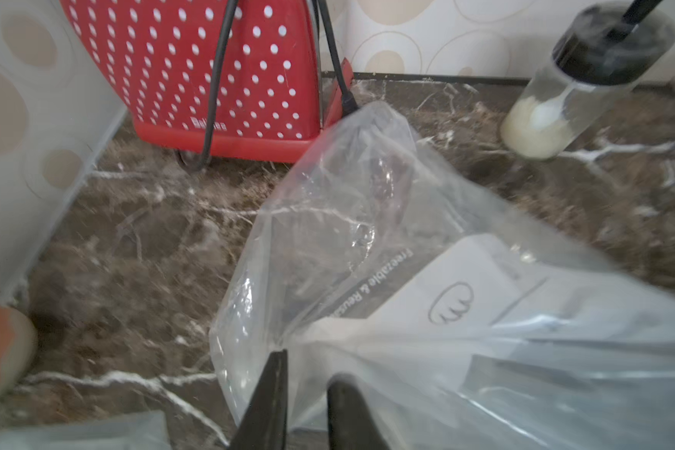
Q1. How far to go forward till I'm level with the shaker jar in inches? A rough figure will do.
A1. 6 in

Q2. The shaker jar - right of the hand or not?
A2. yes

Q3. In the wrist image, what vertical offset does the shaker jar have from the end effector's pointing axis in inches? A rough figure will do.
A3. 4 in up

